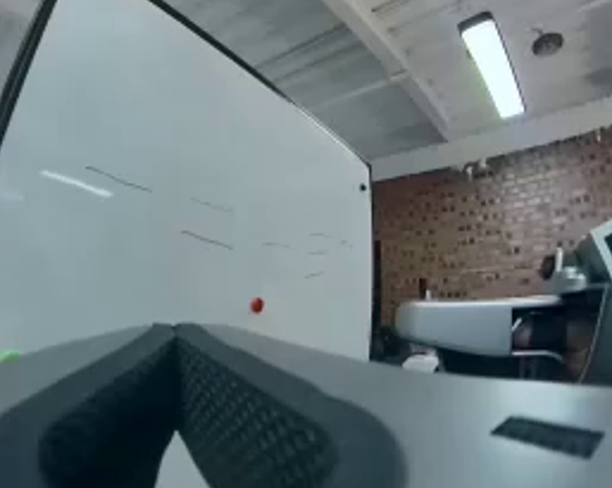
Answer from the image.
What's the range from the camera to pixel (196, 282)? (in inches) Approximately 26.8 inches.
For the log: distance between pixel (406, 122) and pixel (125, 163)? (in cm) Approximately 388.4 centimetres.
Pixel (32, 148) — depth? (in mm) Approximately 387 millimetres.
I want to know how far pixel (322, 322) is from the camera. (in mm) Approximately 1127 millimetres.
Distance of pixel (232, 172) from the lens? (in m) Approximately 0.786 metres.
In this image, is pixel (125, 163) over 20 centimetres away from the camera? Yep.
